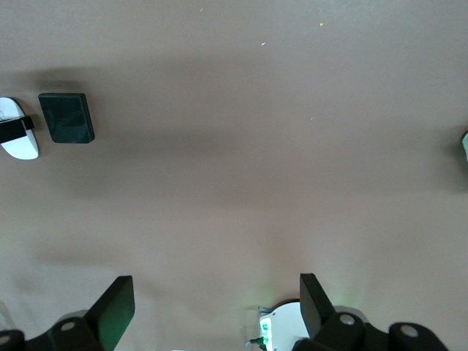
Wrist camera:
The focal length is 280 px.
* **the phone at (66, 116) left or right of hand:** Left
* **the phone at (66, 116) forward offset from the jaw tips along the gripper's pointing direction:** 0.322 m
